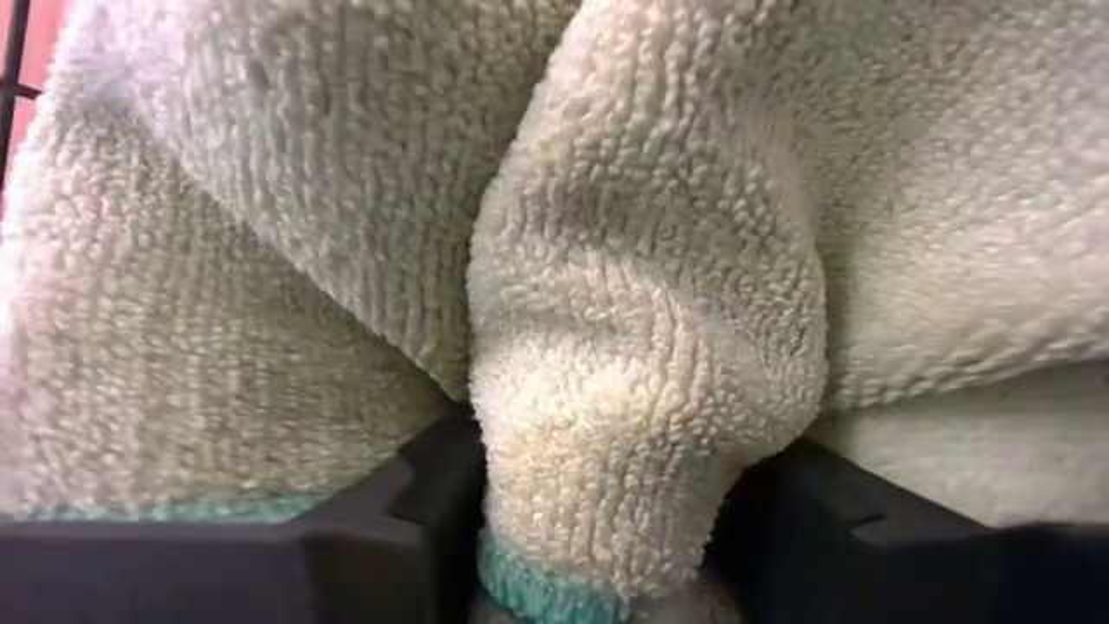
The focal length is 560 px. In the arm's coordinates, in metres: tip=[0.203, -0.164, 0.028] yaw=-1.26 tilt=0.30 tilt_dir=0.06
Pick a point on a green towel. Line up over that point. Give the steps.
Green towel: pixel (607, 505)
Spot straight below the gripper: (609, 414)
Offset right in the picture: about -0.007 m
Offset up in the picture: about 0.000 m
Picture right, in the arm's axes = (cos(yaw), sin(yaw)) = (cos(-1.26), sin(-1.26)) = (0.306, -0.952)
Picture up, in the arm's axes = (-sin(yaw), cos(yaw)) = (0.952, 0.306)
Move = offset right * picture right + offset up * picture up = -0.007 * (0.306, -0.952) + 0.000 * (0.952, 0.306) = (-0.002, 0.007) m
New position = tip + move = (0.203, -0.164) + (-0.002, 0.007) = (0.201, -0.157) m
Distance to move = sqrt((-0.002)^2 + 0.007^2) = 0.007 m
Already lined up (within 0.02 m)? 0.007 < 0.02, so yes
